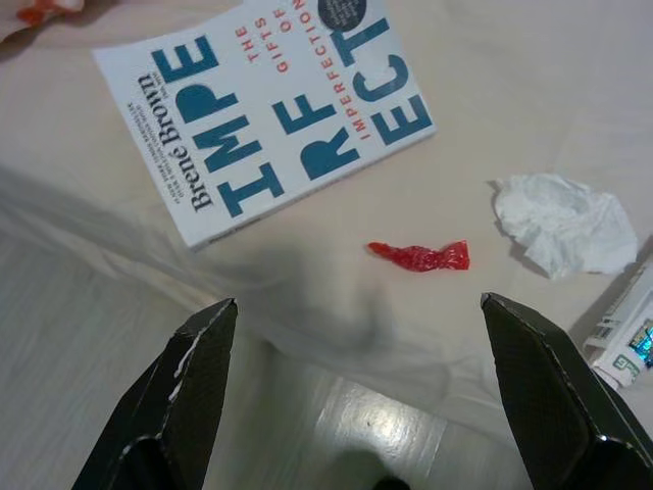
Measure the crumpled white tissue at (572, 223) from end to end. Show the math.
Physical size ≈ 8.0 cm
Opposite edges: (503, 231), (628, 218)
Apparent size = √((628 - 503)² + (231 - 218)²) = 126 px
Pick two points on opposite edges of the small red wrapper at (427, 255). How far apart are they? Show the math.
Physical size ≈ 5.6 cm
Opposite edges: (381, 257), (470, 255)
Apparent size = √((470 - 381)² + (257 - 255)²) = 89 px
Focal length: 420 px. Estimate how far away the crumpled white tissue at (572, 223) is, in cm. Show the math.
Depth = focal length · physical size / apparent size = 420 · 8.0 / 126 = 26.7 cm
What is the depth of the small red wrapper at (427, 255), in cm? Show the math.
Depth = focal length · physical size / apparent size = 420 · 5.6 / 89 = 26.4 cm
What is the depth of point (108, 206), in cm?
31.3
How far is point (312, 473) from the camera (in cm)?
63.7
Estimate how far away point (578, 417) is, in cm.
7.0
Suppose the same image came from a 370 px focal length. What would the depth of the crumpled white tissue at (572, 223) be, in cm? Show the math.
Depth = focal length · physical size / apparent size = 370 · 8.0 / 126 = 23.5 cm
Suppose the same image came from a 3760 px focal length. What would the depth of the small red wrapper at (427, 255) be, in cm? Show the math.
Depth = focal length · physical size / apparent size = 3760 · 5.6 / 89 = 236.6 cm
